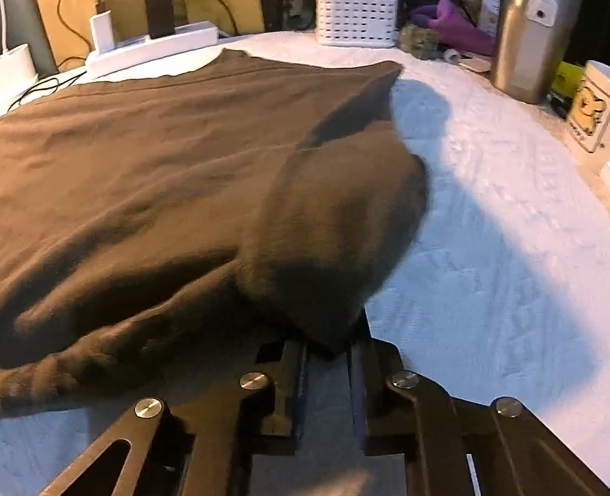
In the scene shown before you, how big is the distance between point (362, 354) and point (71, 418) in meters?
0.12

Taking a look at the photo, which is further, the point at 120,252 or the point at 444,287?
the point at 444,287

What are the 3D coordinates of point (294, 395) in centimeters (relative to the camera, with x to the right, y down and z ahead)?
(-0.3, 3.6, 7.7)

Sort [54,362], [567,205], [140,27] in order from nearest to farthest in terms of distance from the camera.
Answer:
[54,362] < [567,205] < [140,27]

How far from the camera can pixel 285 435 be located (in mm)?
65

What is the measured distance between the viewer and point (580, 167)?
201 millimetres

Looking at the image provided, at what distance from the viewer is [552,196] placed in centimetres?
18.0

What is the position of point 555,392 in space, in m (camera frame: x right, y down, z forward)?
(0.104, 0.064, 0.104)

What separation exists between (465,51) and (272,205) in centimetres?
38.9

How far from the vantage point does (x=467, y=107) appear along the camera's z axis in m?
0.26

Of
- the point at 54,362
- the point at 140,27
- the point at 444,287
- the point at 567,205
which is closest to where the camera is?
the point at 54,362

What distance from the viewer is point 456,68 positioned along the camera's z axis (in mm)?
323

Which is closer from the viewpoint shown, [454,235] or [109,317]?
[109,317]

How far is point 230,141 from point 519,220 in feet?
0.60

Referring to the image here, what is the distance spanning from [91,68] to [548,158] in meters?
0.52

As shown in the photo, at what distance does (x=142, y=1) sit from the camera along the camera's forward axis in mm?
345

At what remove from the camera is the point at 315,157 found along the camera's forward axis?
147 mm

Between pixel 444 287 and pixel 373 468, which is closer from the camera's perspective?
pixel 373 468

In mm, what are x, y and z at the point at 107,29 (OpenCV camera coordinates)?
(-274, -286, 323)

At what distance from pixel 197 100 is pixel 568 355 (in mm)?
291

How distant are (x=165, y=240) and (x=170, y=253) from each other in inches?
0.40

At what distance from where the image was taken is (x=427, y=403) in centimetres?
6.8

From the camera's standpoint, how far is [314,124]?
20.5 centimetres
